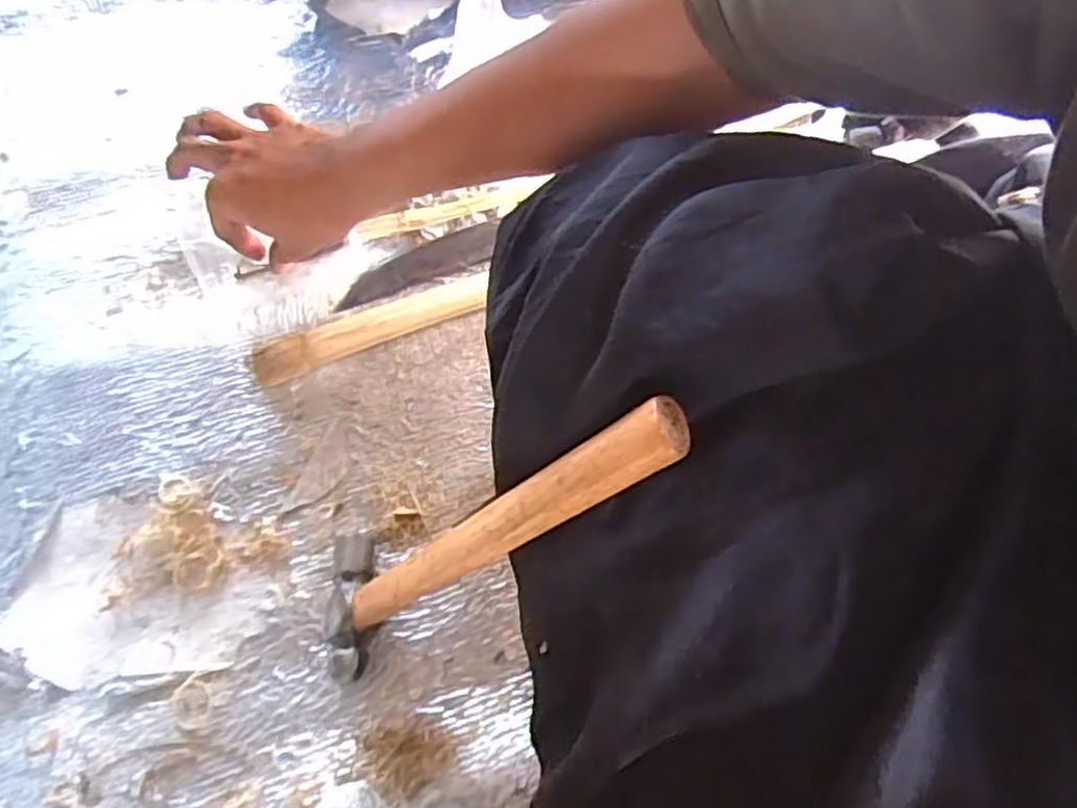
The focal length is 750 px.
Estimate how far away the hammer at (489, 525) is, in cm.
34.9
